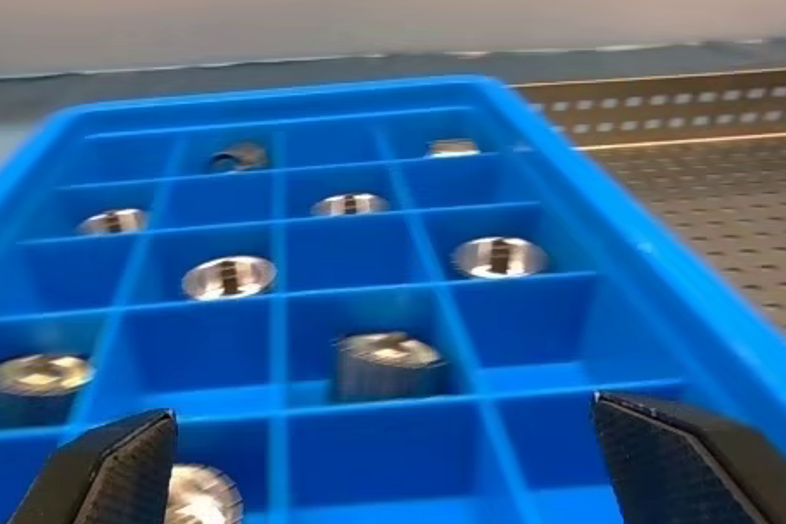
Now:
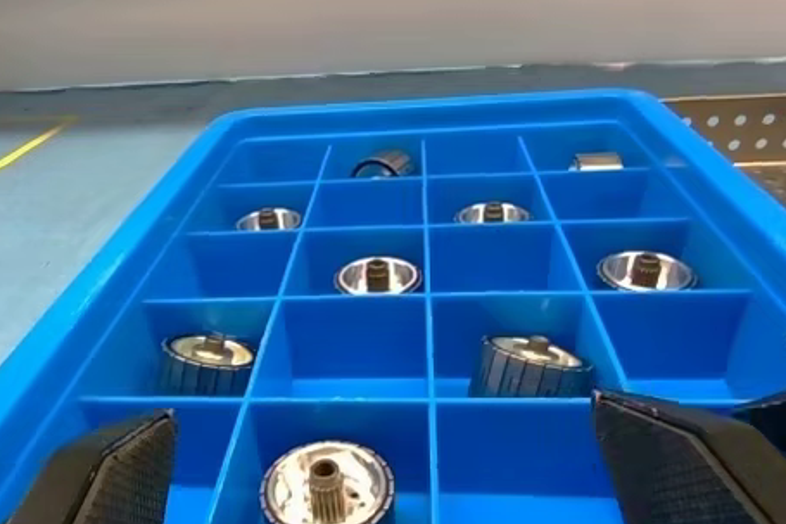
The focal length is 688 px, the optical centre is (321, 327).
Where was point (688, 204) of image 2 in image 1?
[538, 188]
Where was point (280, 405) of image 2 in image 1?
hidden
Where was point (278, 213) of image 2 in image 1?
[126, 215]
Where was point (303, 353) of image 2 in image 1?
[145, 368]
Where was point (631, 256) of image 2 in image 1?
[484, 243]
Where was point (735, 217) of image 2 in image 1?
[578, 199]
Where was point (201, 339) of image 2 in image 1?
[26, 362]
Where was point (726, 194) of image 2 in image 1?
[570, 178]
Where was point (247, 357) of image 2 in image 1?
[81, 377]
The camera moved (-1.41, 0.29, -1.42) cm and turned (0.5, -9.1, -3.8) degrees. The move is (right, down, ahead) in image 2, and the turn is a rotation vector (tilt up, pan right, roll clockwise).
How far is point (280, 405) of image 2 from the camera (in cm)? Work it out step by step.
Same point in image 1: hidden, so can't triangulate
Depth by eye ≈ 18.7 cm
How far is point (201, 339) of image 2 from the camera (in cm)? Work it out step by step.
Same point in image 1: (26, 362)
Lens distortion: small
Without the rotation = (26, 362) rotated by (-0.5, 9.1, 3.8) degrees = (146, 351)
Parallax in x = 146 - 201 = -55 px
Pixels from centre = 146 - 321 = -175 px
Depth = (focal length × move right - pixels from centre × move ahead) / parallax = (688 × (-1.41) - (-175) × (-1.42)) / (-55) = (-970.08 - 248.5) / (-55) = -1218.58 / (-55) = 22.2 cm
